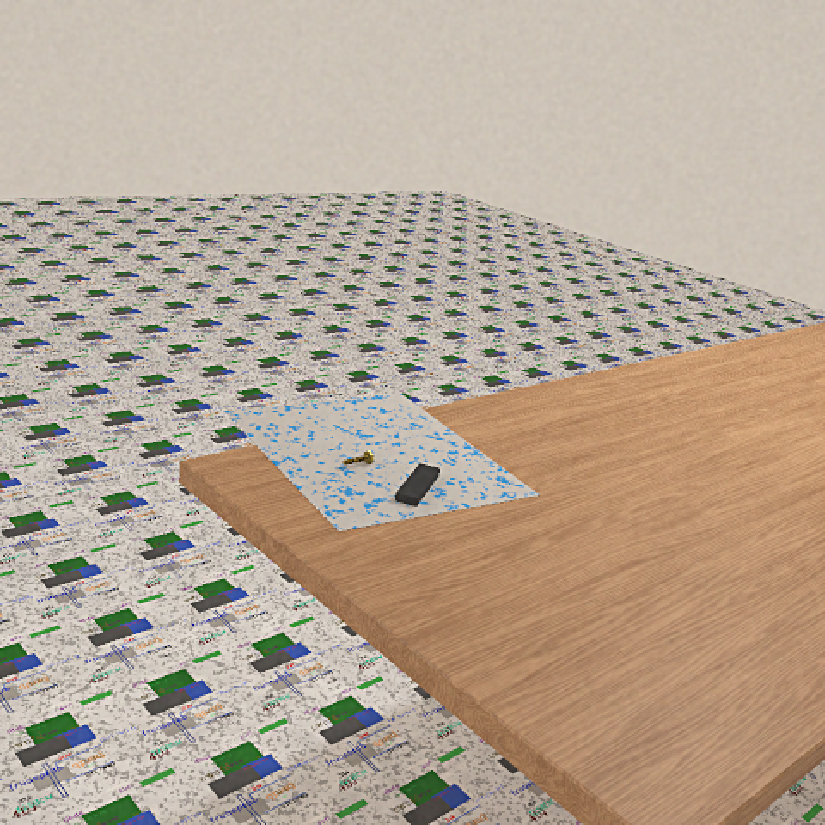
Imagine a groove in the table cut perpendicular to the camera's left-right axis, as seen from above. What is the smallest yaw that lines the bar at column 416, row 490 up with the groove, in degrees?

15

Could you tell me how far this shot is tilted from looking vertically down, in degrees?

68

